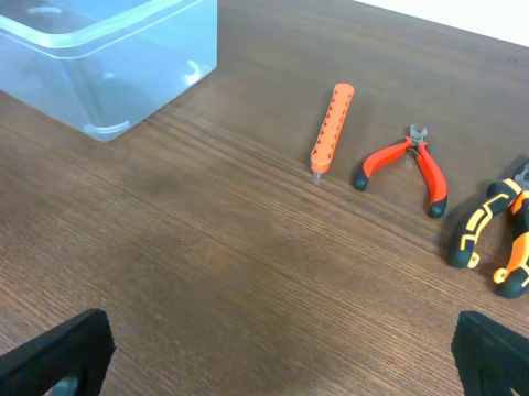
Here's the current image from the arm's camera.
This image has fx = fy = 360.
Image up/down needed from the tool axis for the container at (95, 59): Up
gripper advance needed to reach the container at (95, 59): 0.20 m
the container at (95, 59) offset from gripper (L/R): Left by 0.14 m
